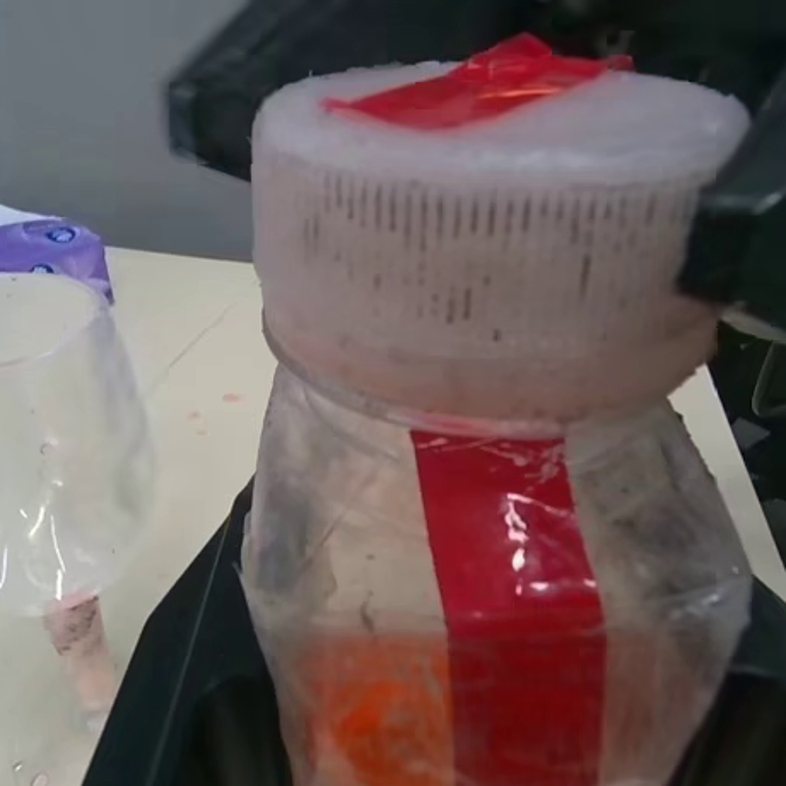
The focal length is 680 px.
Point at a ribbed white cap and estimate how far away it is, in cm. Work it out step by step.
Pixel: (480, 269)
Endpoints: (256, 232), (683, 251)
Size in pixels = √((683 - 256)² + (251 - 232)²) = 427 px
Physical size ≈ 3.6 cm
Distance = focal length × physical size / size in pixels = 680 × 3.6 / 427 = 5.7 cm
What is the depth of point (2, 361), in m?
0.18
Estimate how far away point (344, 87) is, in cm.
6.1
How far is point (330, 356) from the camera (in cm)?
5.5
